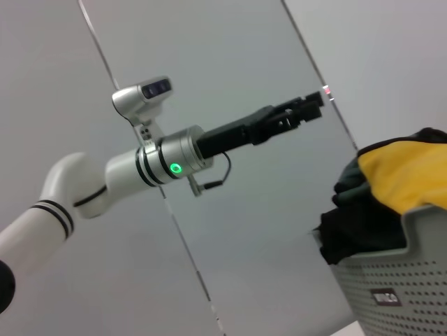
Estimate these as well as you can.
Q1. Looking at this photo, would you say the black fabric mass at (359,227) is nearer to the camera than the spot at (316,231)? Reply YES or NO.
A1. YES

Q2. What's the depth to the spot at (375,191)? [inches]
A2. 19.9 inches

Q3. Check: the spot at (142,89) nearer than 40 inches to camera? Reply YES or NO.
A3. YES

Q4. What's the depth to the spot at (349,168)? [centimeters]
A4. 60.9 centimeters

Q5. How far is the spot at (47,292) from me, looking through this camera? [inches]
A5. 27.7 inches

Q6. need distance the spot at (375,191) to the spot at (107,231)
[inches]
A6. 18.1 inches

